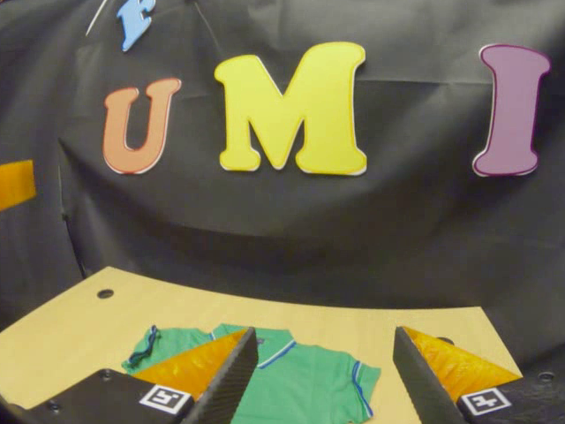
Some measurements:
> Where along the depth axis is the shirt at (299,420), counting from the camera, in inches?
12.4in
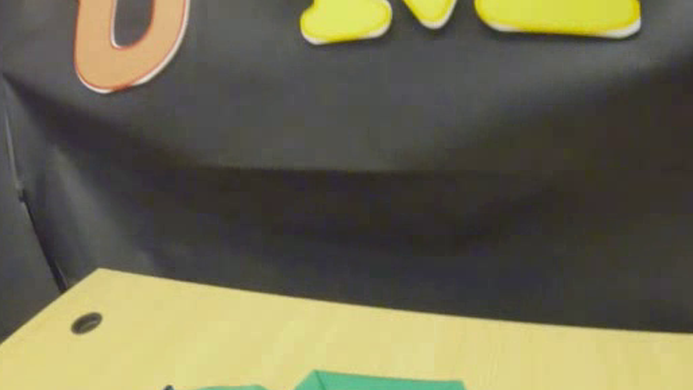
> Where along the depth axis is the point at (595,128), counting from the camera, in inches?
14.3in
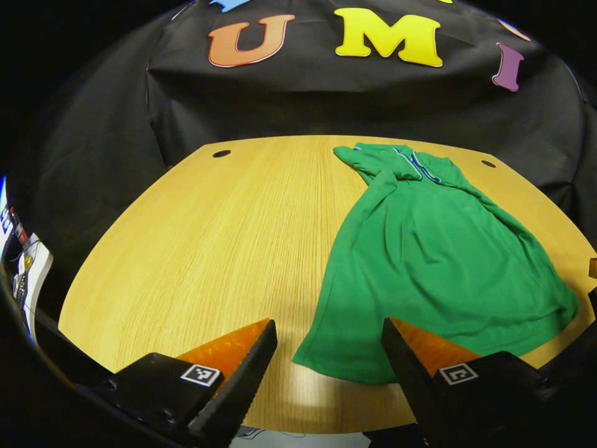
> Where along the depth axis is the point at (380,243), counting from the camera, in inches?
9.3in
